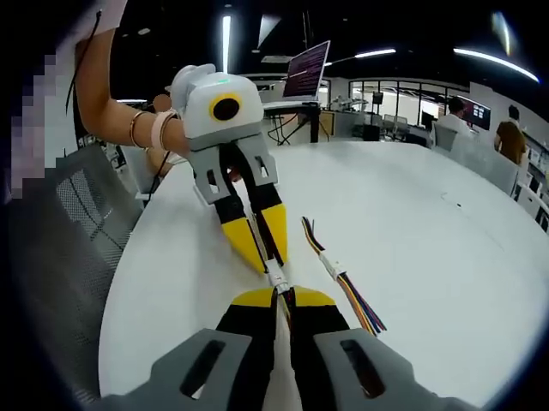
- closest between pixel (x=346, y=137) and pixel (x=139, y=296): Pixel (x=139, y=296).
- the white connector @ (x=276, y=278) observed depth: 13.1 centimetres.
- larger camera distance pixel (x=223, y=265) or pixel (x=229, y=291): Pixel (x=223, y=265).
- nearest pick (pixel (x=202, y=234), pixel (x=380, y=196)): Pixel (x=202, y=234).
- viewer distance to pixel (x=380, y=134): 391.1 centimetres.
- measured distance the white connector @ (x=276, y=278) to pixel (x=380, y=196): 24.4 centimetres.
